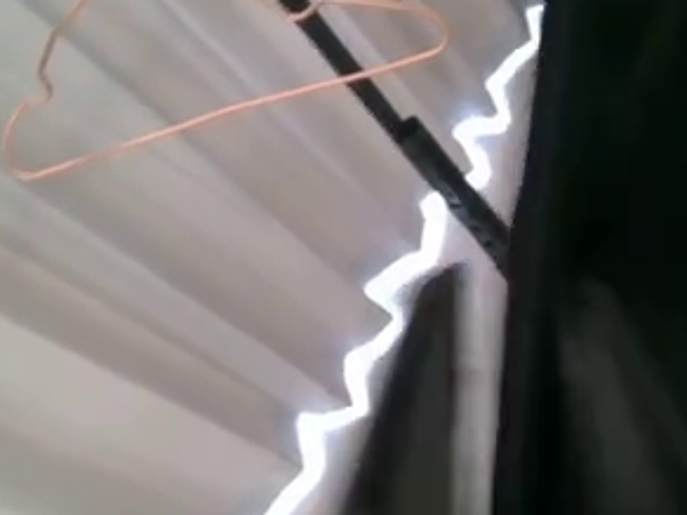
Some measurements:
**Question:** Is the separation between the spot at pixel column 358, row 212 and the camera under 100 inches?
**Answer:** yes

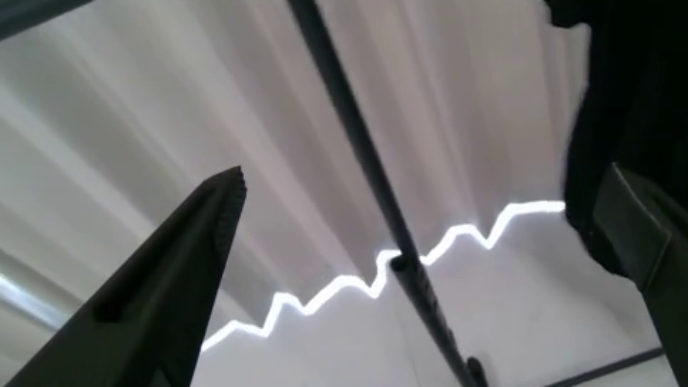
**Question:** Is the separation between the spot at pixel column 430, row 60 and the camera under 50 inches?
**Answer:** yes

